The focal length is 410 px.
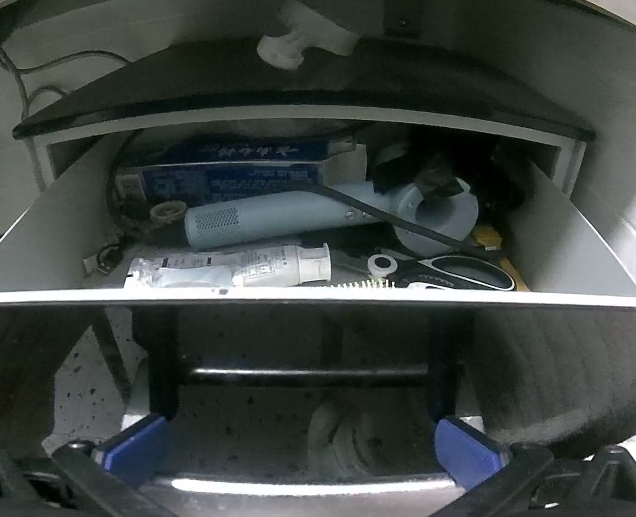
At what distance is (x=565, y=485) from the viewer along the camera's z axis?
0.237ft

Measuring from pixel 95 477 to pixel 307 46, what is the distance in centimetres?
38.0

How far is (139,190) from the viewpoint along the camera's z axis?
1.173 ft

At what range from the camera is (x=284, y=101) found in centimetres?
27.1

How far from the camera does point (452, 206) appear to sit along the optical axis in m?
0.306

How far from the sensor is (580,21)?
261 millimetres

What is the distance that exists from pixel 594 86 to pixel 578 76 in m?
0.025

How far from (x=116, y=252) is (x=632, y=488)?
0.392 m

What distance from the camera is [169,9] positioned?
53.1cm

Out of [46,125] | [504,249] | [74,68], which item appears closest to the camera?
[46,125]

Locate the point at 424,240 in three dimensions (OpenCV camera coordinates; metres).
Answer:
(0.083, -0.015, 0.312)

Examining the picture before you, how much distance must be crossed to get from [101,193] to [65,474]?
1.120 feet

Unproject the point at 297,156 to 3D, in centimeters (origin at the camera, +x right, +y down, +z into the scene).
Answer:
(-1.7, -8.8, 34.4)

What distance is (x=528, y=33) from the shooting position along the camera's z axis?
1.146 ft

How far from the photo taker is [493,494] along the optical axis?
0.064 m

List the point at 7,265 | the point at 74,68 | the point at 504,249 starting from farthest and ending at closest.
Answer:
the point at 74,68
the point at 504,249
the point at 7,265

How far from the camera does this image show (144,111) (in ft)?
0.888

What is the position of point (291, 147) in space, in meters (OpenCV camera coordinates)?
(-0.023, -0.100, 0.354)

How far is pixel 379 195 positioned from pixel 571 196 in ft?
0.565

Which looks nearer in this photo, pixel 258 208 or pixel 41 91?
pixel 258 208

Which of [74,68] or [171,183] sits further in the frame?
[74,68]

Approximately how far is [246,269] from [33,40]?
0.634 m

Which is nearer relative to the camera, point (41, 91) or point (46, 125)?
point (46, 125)
